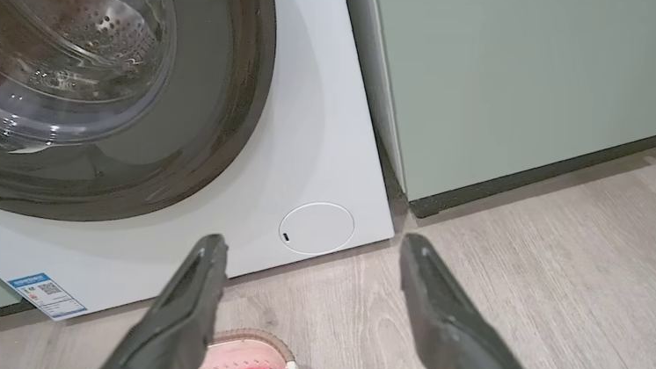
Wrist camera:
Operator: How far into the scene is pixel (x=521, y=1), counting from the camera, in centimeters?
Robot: Around 48 cm
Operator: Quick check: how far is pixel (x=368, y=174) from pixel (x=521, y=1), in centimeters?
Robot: Around 27 cm
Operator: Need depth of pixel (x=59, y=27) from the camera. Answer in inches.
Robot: Around 17 in
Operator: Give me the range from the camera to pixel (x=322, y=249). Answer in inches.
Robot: Around 27 in
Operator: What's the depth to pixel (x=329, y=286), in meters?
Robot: Around 0.68 m
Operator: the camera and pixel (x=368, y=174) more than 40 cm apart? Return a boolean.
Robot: True
